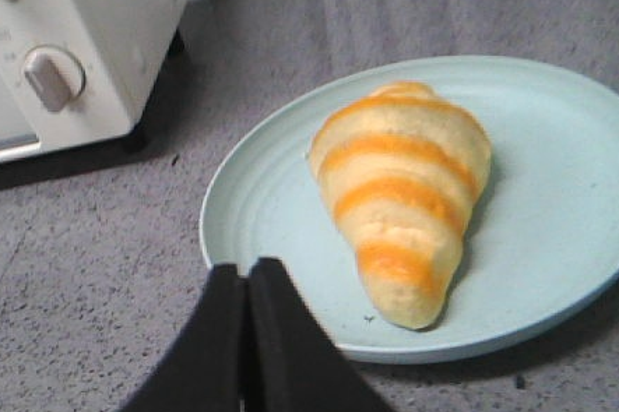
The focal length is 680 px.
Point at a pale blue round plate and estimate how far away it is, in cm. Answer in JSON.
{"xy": [566, 211], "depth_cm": 29.5}
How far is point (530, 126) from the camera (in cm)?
34.6
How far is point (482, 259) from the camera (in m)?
0.288
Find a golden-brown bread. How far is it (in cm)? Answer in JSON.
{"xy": [398, 161], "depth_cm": 29.4}
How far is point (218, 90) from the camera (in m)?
0.504
